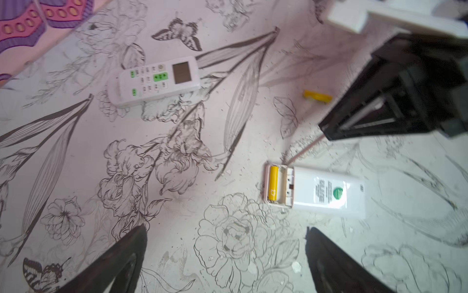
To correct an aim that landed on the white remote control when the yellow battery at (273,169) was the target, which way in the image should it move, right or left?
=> right
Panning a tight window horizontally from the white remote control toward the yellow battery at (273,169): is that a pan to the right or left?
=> right
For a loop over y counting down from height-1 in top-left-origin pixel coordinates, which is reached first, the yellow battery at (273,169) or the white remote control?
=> the yellow battery
